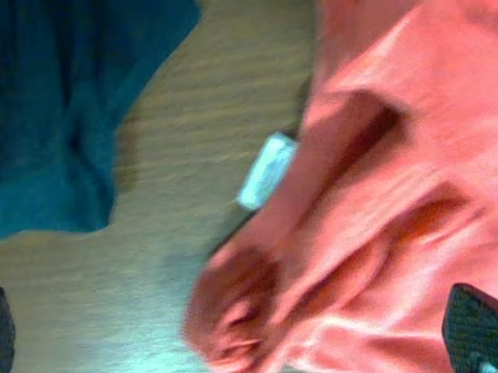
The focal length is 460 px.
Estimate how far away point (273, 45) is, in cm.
18.5
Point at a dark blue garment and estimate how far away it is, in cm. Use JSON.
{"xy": [85, 13], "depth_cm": 17.6}
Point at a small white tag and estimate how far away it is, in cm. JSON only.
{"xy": [279, 148], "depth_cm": 19.4}
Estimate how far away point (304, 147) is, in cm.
18.9
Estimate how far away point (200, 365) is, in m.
0.23
